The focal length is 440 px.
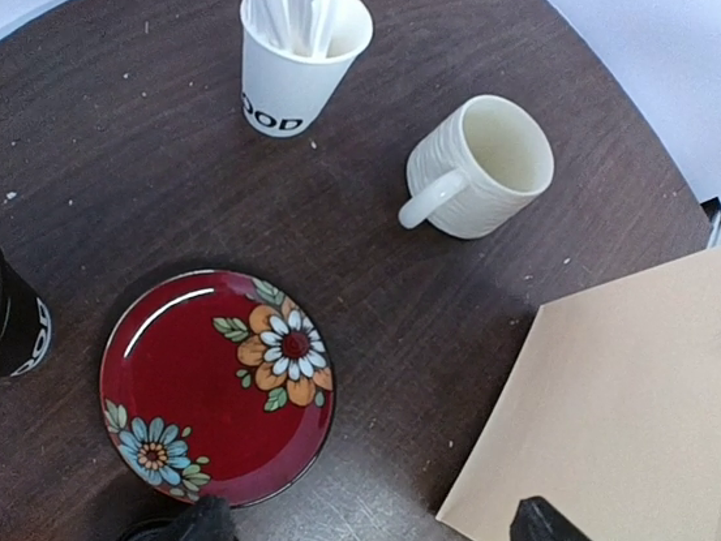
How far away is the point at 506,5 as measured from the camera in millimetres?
518

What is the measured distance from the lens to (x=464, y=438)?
32.9 cm

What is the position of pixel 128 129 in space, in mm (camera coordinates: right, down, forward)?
(-185, -115, 308)

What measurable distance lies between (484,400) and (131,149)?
0.351 m

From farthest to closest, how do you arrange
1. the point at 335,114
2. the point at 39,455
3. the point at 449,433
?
1. the point at 335,114
2. the point at 449,433
3. the point at 39,455

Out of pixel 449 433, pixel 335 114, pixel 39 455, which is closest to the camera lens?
pixel 39 455

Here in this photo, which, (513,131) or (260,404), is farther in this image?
(513,131)

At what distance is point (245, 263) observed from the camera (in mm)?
312

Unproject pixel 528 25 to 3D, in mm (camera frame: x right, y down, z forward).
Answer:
(232, -347, 522)

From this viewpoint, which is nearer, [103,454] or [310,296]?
[103,454]

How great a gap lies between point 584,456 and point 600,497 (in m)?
0.035

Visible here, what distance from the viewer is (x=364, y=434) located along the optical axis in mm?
305

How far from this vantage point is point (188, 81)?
33.5cm

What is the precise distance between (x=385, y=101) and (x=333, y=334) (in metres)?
0.224

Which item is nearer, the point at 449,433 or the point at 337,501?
the point at 337,501

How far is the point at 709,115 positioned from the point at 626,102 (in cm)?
15.8

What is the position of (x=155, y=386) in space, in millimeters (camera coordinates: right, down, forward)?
(-135, 75, 261)

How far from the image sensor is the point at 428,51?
1.423ft

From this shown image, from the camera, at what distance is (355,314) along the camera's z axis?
1.077 feet

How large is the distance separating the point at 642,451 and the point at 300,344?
0.224 metres

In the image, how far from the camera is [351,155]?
365 millimetres

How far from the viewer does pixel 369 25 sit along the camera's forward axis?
0.271 metres

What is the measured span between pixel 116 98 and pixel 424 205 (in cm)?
26.7
